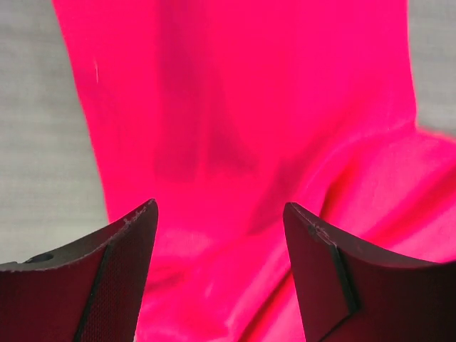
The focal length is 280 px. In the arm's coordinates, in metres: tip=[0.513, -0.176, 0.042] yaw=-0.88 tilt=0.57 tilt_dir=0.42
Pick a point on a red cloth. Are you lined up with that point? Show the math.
Red cloth: at (230, 110)
Where the gripper would land: (216, 191)
Offset right in the picture ≈ 0.007 m
Offset up in the picture ≈ 0.048 m
Picture right, in the arm's axes = (cos(yaw), sin(yaw)) = (cos(-0.88), sin(-0.88)) = (0.637, -0.771)
Picture up, in the arm's axes = (-sin(yaw), cos(yaw)) = (0.771, 0.637)
Move = offset right * picture right + offset up * picture up = 0.007 * (0.637, -0.771) + 0.048 * (0.771, 0.637) = (0.041, 0.025) m
Target = tip + move = (0.513, -0.176) + (0.041, 0.025) = (0.554, -0.151) m
Length of the move = sqrt(0.041^2 + 0.025^2) = 0.048 m
Lined up (within 0.02 m)? 0.048 >= 0.02, so no
